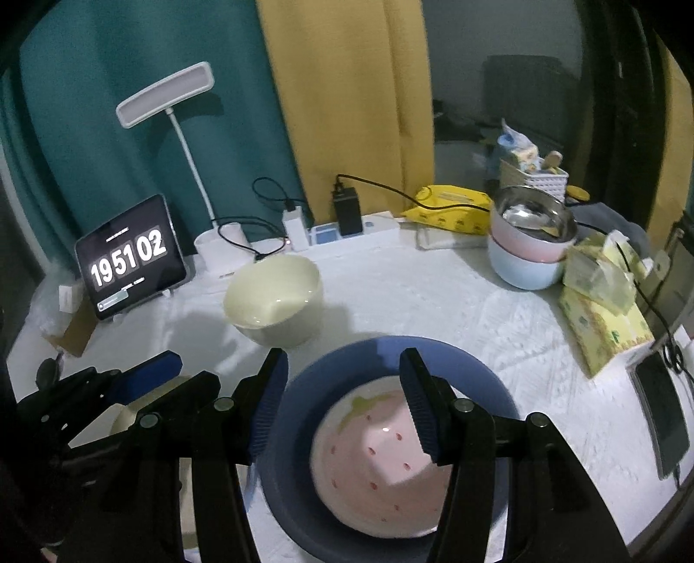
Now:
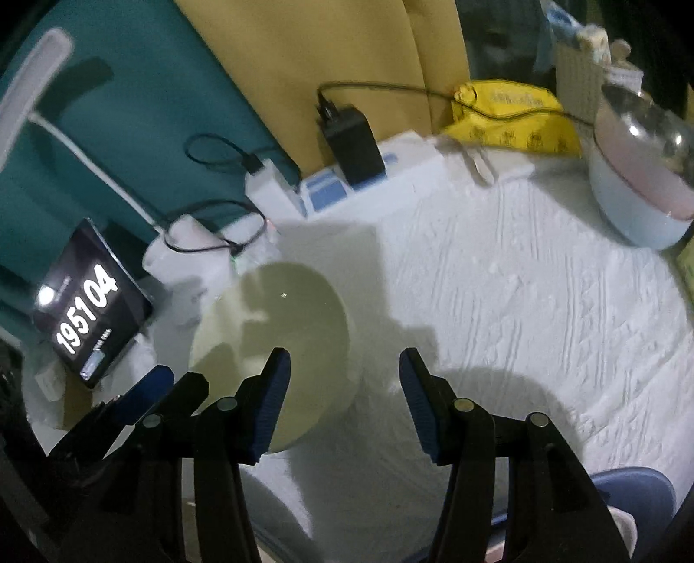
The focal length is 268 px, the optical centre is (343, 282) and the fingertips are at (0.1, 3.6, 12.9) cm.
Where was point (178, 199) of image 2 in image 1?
[234, 211]
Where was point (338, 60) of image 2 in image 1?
[352, 159]
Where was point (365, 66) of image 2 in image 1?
[367, 166]
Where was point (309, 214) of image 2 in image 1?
[313, 244]
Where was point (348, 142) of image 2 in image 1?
[345, 208]
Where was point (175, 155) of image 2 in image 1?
[244, 183]
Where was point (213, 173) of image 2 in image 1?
[262, 204]
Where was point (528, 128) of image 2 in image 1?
[455, 216]
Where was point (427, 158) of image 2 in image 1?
[390, 227]
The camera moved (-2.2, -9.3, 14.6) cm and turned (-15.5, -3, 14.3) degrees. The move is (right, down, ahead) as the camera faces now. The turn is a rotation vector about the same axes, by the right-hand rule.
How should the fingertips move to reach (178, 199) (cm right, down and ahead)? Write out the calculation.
Match in image 1: (234, 211)
Lens distortion: too large to triangulate
Depth ≈ 25.3 cm
Right of the camera ≈ -18.9 cm
Down from the camera ≈ -9.6 cm
Offset = (right, down, depth) - fingertips = (-18.9, -9.6, 25.3) - (0.1, 3.6, 12.9) = (-19.0, -13.2, 12.4) cm
Is that point where the fingertips would close? no
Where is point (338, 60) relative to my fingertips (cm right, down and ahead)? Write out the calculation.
Match in image 1: (352, 159)
Lens distortion: too large to triangulate
Depth ≈ 17.0 cm
Right of the camera ≈ -0.5 cm
Down from the camera ≈ -19.1 cm
Offset = (right, down, depth) - fingertips = (-0.5, -19.1, 17.0) - (0.1, 3.6, 12.9) = (-0.6, -22.7, 4.1) cm
Is that point where the fingertips would close? no
